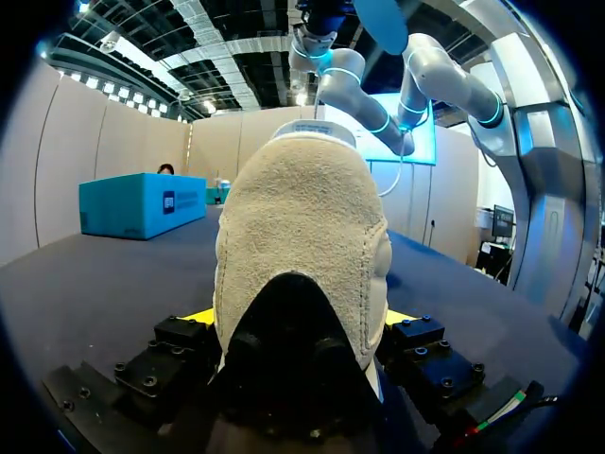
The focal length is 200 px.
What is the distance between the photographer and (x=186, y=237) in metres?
0.375

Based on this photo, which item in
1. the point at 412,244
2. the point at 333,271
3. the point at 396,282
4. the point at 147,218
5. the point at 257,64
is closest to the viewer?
the point at 333,271

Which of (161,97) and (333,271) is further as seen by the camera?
(161,97)

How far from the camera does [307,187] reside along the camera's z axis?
2.66 inches

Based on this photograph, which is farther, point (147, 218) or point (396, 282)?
point (147, 218)

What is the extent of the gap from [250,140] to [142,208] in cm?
217.3

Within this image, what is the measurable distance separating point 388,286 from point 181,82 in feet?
20.636

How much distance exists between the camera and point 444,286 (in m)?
0.214

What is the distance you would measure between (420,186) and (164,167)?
2.858 metres

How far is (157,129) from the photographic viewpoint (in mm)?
1815

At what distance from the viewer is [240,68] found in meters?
3.252

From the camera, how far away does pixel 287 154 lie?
6.9cm

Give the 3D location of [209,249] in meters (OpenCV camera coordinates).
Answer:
(-0.158, 0.030, 0.321)

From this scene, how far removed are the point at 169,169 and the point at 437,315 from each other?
224.4 cm

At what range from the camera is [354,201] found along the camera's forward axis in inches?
2.72

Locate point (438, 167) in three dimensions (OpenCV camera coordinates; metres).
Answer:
(1.683, -0.781, 1.939)

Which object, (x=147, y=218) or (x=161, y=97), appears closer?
(x=147, y=218)

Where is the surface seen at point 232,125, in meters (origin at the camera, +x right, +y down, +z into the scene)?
(-0.878, -1.361, 2.195)

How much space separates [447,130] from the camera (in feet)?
5.950

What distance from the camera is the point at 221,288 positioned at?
6.7 centimetres

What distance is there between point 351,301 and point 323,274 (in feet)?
0.043

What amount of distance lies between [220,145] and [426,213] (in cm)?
271.4

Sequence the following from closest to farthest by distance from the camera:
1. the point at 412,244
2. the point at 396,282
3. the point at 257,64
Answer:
1. the point at 396,282
2. the point at 412,244
3. the point at 257,64
